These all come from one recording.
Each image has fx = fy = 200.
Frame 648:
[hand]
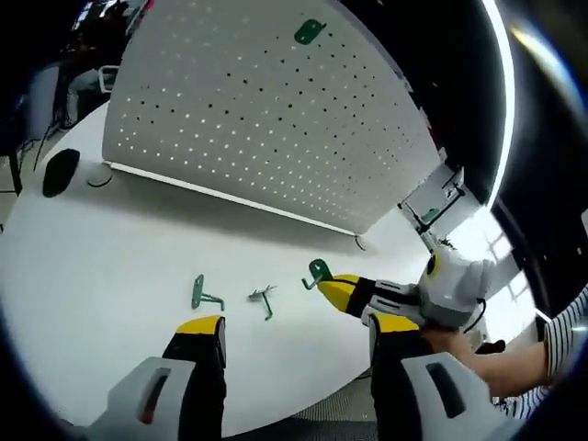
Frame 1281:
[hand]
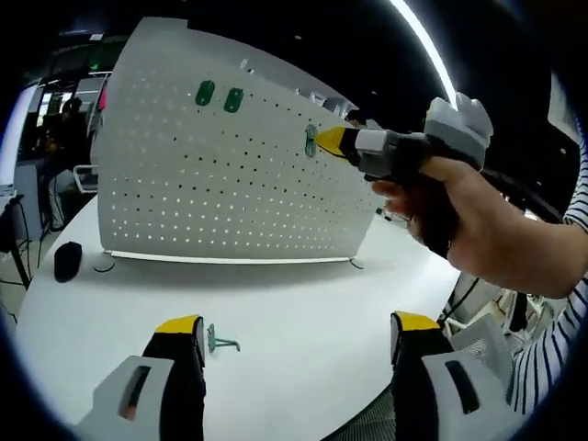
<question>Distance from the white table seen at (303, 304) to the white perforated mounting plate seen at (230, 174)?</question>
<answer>Approximately 27.9 centimetres</answer>
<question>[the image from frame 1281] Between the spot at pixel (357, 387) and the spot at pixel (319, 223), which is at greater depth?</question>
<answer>The spot at pixel (319, 223)</answer>
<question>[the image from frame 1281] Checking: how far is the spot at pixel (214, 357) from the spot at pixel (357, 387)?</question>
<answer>Approximately 20.6 centimetres</answer>
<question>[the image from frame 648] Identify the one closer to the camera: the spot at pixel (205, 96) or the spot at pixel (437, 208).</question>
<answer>The spot at pixel (205, 96)</answer>
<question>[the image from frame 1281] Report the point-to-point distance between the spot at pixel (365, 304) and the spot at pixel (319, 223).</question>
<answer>Approximately 22.9 centimetres</answer>
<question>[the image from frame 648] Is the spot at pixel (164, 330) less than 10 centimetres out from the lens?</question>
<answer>No</answer>
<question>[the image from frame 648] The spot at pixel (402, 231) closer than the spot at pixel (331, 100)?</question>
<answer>No</answer>
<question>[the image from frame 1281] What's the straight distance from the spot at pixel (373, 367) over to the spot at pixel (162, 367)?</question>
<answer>Approximately 32.0 centimetres</answer>
